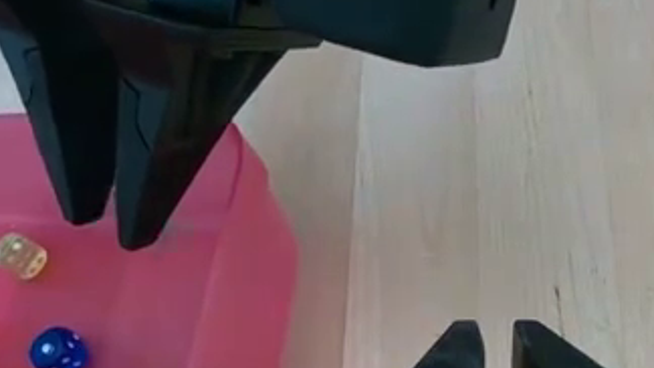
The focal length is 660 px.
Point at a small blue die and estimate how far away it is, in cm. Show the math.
Position in the image: (59, 350)
Opposite edges: (31, 351), (87, 351)
Span in pixels = 87 - 31 = 56 px
Actual span ≈ 2.0 cm
Distance from the camera = focal length × actual span / span in pixels = 660 × 2.0 / 56 = 23.6 cm
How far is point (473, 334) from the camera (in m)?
0.101
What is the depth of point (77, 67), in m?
0.170
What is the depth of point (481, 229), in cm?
24.6
